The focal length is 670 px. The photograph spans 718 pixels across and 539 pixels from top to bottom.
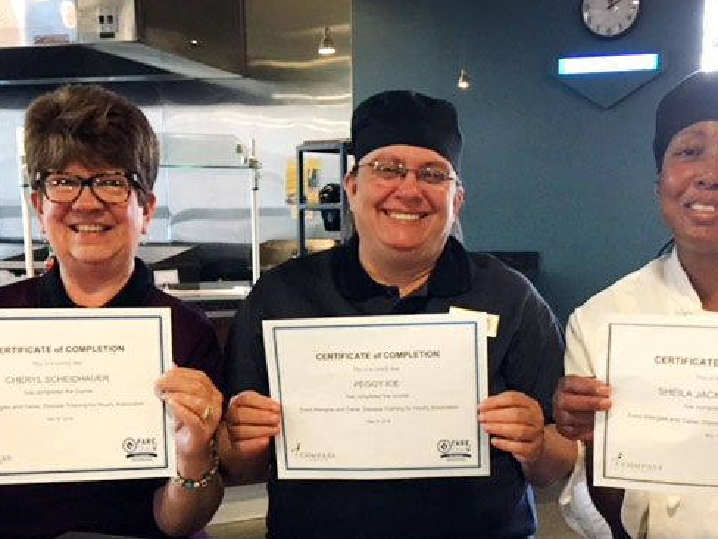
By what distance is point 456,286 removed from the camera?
151 centimetres

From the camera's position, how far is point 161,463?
3.93 feet

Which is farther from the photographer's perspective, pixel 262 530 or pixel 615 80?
pixel 615 80

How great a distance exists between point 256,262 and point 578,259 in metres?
2.84

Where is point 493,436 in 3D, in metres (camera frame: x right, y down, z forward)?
(0.26, 0.32, 1.27)

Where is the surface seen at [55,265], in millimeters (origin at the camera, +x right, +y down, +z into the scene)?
(-656, -8, 1483)

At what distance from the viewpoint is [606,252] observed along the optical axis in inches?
194

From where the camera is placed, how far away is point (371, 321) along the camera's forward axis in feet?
4.01

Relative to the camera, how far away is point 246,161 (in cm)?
314

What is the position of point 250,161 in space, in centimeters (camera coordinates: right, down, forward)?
(-48, -48, 300)

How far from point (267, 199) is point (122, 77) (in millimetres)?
1400

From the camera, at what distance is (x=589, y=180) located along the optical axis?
489 centimetres

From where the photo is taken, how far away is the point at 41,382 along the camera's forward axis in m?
1.17

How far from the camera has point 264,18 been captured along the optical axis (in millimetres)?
5216

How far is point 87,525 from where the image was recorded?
138cm

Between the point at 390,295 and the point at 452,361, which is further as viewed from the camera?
the point at 390,295

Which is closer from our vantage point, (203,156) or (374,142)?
(374,142)

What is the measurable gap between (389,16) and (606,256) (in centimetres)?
244

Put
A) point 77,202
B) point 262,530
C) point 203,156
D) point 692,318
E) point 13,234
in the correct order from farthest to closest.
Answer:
point 13,234 > point 203,156 > point 262,530 > point 77,202 > point 692,318

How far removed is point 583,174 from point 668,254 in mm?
3595

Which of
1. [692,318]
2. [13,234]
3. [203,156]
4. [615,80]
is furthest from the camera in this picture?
[13,234]

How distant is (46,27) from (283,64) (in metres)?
1.73

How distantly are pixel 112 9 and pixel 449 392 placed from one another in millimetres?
3542
